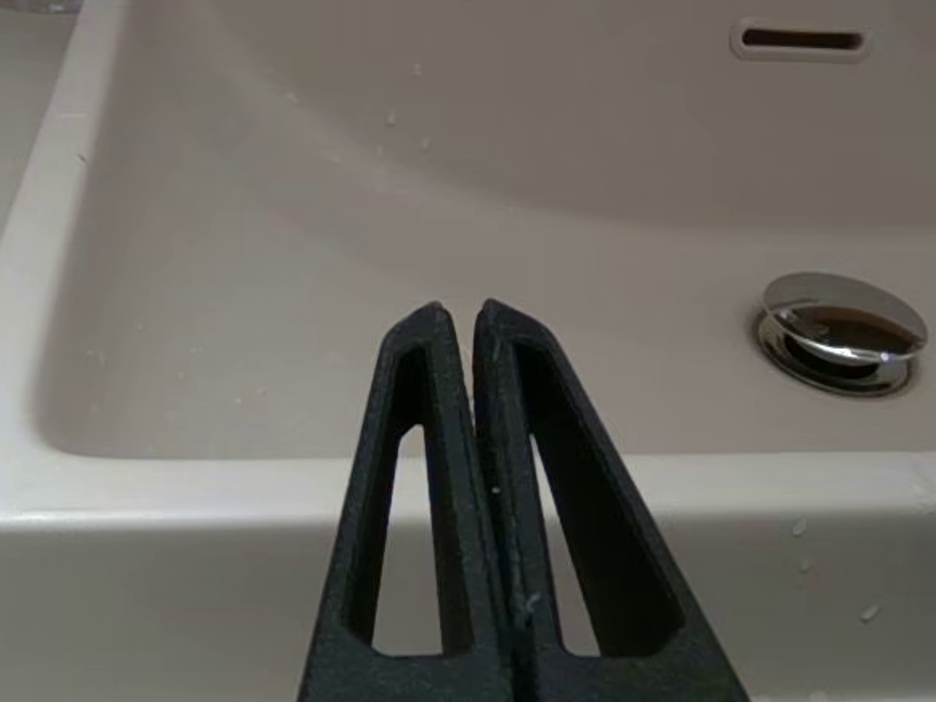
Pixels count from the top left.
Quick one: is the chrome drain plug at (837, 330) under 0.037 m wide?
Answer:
no
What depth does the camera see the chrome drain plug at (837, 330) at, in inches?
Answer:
17.4 in
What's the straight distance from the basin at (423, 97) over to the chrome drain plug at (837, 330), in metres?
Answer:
0.209 m
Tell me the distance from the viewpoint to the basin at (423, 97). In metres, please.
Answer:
0.481 m
